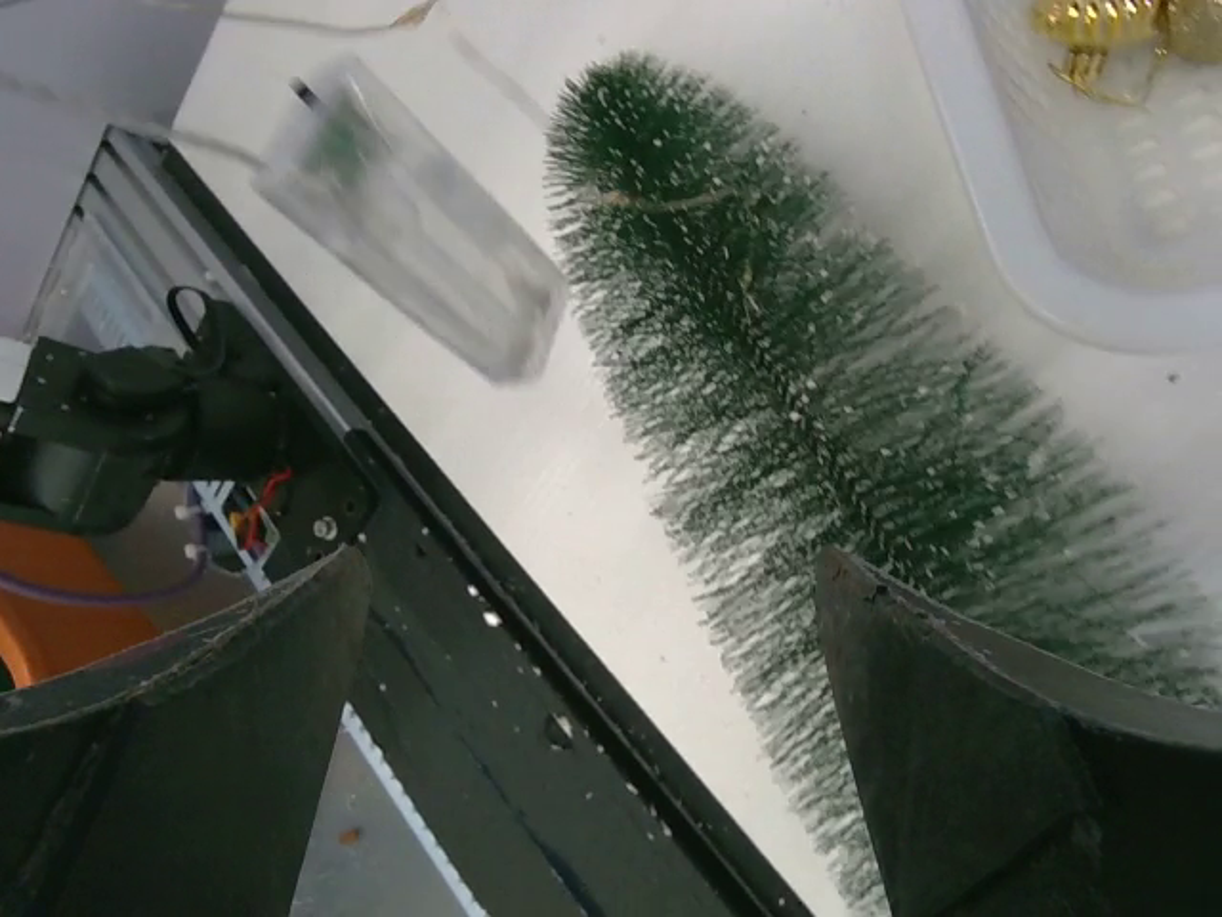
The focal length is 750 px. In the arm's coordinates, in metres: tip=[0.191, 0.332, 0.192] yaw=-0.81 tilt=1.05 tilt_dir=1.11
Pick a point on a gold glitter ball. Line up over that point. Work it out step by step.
Gold glitter ball: at (1194, 42)
Spot straight below the gripper: (817, 546)
Error right in the image: about 0.123 m
Error up in the image: about 0.152 m
Image right, in the arm's axes = (cos(yaw), sin(yaw)) = (cos(-0.81), sin(-0.81)) = (0.689, -0.724)
Image up, in the arm's axes = (-sin(yaw), cos(yaw)) = (0.724, 0.689)
Move = error right * image right + error up * image up = 0.123 * (0.689, -0.724) + 0.152 * (0.724, 0.689) = (0.195, 0.016) m
Goal = tip + move = (0.191, 0.332) + (0.195, 0.016) = (0.386, 0.348) m
Distance to move = sqrt(0.195^2 + 0.016^2) = 0.196 m
Lined up already (within 0.02 m)? 0.196 >= 0.02, so no
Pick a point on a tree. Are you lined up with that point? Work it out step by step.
Tree: at (808, 409)
Spot straight below the gripper: (817, 546)
Error right in the image: about 0.013 m
Error up in the image: about 0.046 m
Image right, in the arm's axes = (cos(yaw), sin(yaw)) = (cos(-0.81), sin(-0.81)) = (0.689, -0.724)
Image up, in the arm's axes = (-sin(yaw), cos(yaw)) = (0.724, 0.689)
Move = error right * image right + error up * image up = 0.013 * (0.689, -0.724) + 0.046 * (0.724, 0.689) = (0.042, 0.022) m
Goal = tip + move = (0.191, 0.332) + (0.042, 0.022) = (0.233, 0.354) m
Distance to move = sqrt(0.042^2 + 0.022^2) = 0.047 m
Lined up (within 0.02 m)? 0.047 >= 0.02, so no
